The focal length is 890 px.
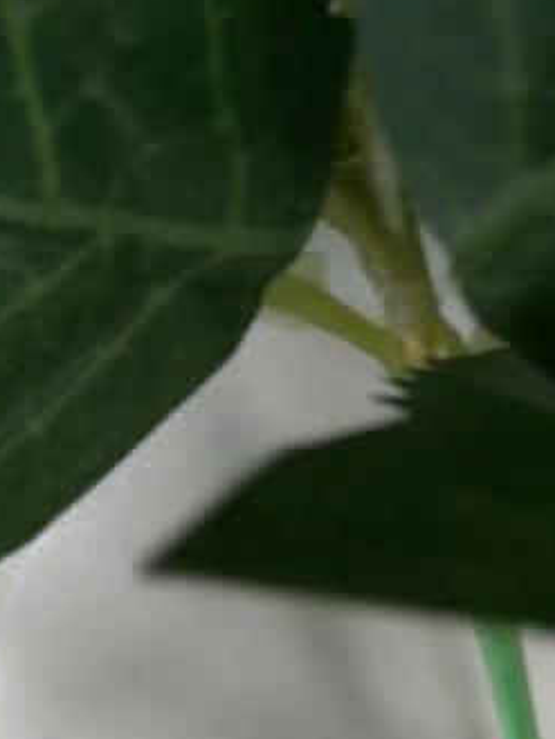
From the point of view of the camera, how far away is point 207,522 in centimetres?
9.8

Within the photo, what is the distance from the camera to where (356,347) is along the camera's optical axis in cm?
9.3

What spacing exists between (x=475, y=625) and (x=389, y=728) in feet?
0.058

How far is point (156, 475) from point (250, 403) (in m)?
0.014

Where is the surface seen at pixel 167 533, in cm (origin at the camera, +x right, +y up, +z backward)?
(-1.2, -1.9, -10.0)

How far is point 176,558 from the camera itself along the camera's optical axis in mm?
100

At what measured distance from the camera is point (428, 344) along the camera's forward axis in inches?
3.63

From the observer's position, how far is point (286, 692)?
4.11 inches

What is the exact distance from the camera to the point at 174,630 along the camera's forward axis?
0.103m

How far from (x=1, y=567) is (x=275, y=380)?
0.129 feet

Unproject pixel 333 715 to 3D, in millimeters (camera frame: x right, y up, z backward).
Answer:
(7, -43, -105)

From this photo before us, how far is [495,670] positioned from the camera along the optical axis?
10.2cm

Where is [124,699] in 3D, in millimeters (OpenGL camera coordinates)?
(-19, -41, -106)

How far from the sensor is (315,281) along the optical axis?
91mm

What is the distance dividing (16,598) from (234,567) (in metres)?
0.026

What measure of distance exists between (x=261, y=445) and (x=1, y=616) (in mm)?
38

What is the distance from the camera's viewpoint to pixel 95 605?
10.2 cm
